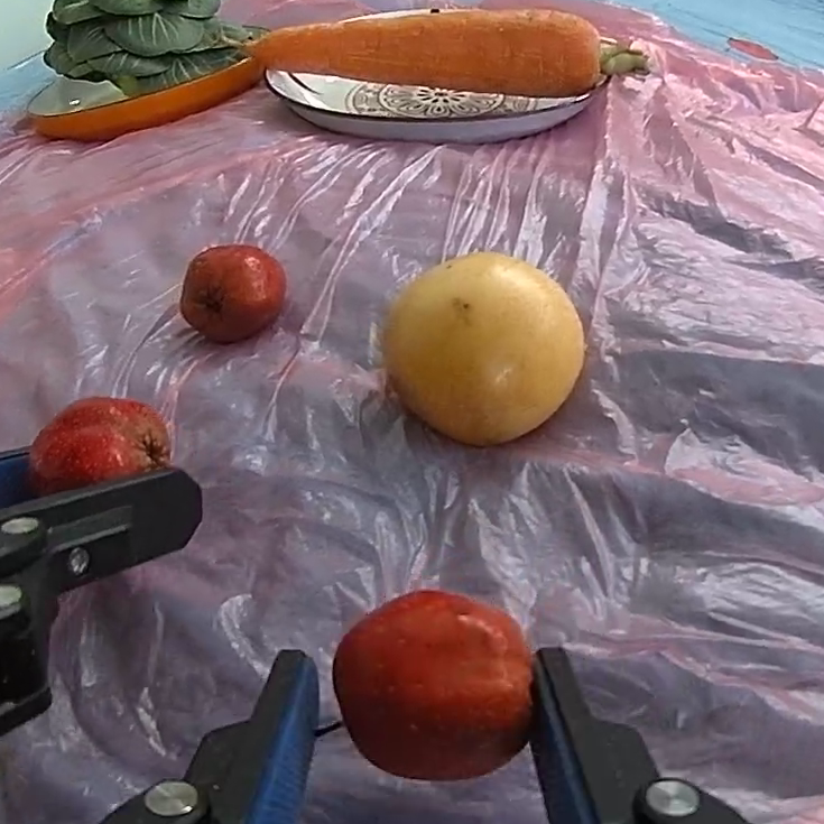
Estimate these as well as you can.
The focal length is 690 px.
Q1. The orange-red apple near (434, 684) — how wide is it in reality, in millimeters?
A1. 32 mm

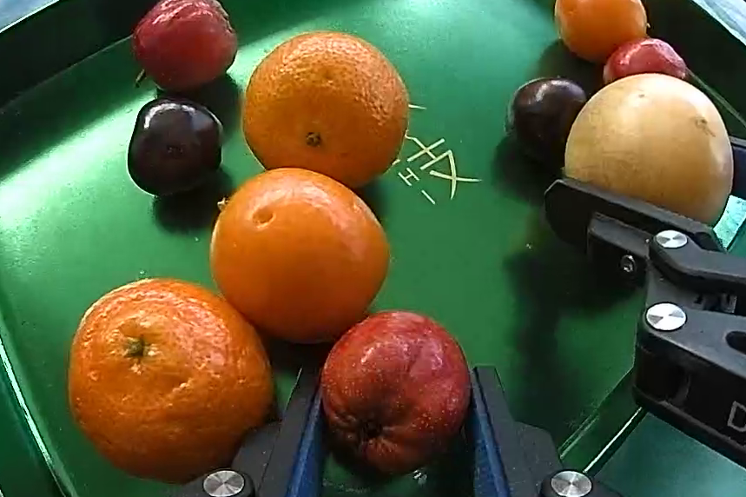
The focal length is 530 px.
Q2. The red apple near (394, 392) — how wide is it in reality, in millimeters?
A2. 31 mm

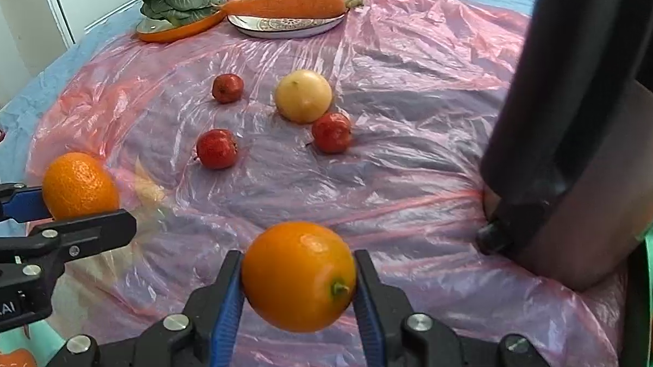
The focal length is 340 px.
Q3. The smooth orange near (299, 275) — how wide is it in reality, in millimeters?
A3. 37 mm

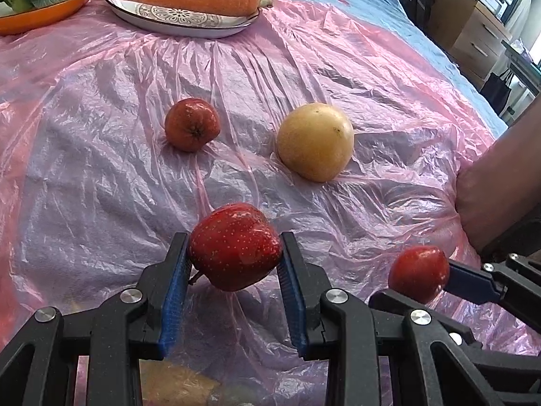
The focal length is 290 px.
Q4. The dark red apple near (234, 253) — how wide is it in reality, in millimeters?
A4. 33 mm

